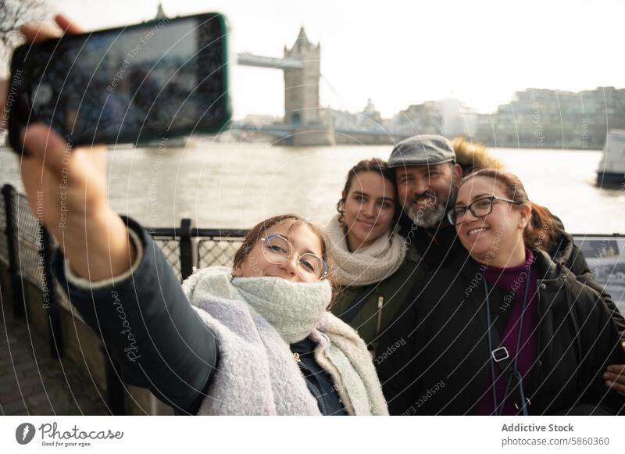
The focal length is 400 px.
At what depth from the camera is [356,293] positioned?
900 millimetres

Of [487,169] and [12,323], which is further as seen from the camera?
[12,323]

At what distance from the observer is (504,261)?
0.81m

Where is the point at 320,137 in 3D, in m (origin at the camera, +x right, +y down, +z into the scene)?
(0.02, -0.20, 0.88)

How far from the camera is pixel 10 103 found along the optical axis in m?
0.51

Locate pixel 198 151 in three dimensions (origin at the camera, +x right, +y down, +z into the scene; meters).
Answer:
(-0.21, -0.14, 0.74)

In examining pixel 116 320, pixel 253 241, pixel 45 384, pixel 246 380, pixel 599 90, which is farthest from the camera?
pixel 45 384

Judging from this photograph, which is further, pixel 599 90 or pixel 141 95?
pixel 599 90

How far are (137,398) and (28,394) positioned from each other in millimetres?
296

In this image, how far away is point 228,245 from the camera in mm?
1161

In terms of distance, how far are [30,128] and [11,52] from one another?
25 cm

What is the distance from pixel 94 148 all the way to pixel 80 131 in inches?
2.1

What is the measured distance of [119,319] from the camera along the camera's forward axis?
1.28ft

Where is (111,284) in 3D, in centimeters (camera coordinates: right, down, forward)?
(-19, 5, 37)

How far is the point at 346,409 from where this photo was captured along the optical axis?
700 millimetres

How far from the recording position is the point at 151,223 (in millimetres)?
838

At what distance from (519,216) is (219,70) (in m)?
0.64

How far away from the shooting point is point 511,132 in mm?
849

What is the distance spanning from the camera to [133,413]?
1.16 meters

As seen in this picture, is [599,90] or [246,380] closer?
[246,380]

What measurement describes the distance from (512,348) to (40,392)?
47.7 inches

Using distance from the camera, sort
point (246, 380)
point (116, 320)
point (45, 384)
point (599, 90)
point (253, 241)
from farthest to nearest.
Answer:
point (45, 384)
point (599, 90)
point (253, 241)
point (246, 380)
point (116, 320)

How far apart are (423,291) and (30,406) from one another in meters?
1.01
